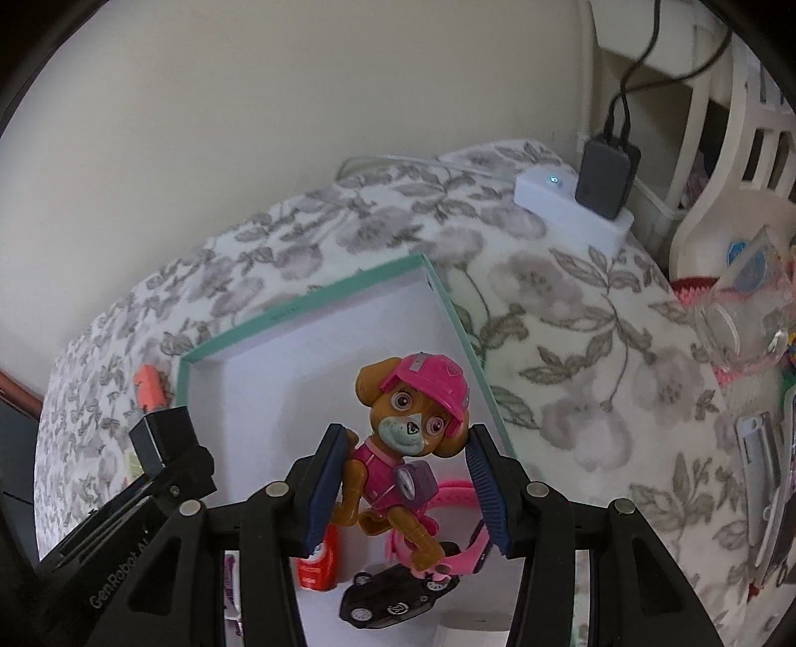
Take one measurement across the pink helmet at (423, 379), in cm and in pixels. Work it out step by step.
Real span ≈ 2.9 cm
Edge pixels: (399, 363), (466, 410)
Apparent span = √((466 − 399)² + (410 − 363)²) = 82 px
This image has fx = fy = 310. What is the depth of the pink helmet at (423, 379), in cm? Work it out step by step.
Depth = focal length × real span / apparent span = 310 × 2.9 / 82 = 11.0 cm
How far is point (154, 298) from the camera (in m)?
0.34
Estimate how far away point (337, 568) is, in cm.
14.1
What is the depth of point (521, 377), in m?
0.19
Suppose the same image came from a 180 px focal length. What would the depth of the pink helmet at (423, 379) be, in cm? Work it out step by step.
Depth = focal length × real span / apparent span = 180 × 2.9 / 82 = 6.4 cm
